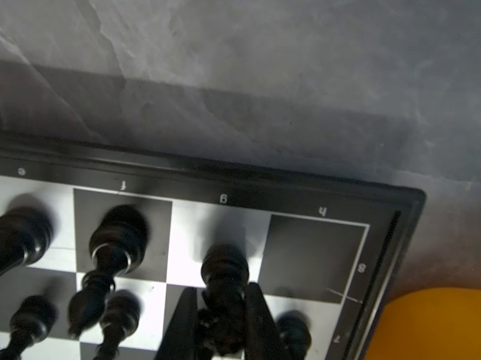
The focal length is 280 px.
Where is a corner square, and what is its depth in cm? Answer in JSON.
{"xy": [310, 248], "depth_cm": 10.4}
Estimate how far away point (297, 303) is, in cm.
11.2
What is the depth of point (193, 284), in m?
0.110
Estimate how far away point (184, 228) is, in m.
0.103
